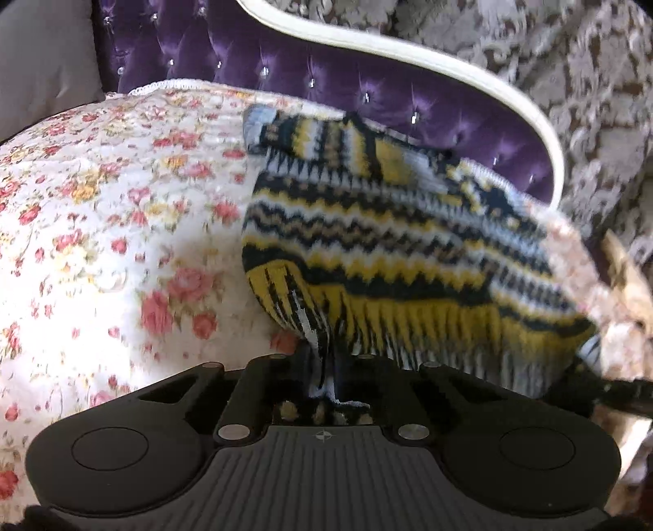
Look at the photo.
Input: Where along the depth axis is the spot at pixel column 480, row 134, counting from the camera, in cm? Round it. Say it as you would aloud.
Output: forty-six centimetres
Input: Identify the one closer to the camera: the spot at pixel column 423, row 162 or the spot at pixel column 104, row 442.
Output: the spot at pixel column 104, row 442
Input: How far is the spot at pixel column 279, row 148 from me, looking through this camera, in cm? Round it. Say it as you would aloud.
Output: twenty-nine centimetres
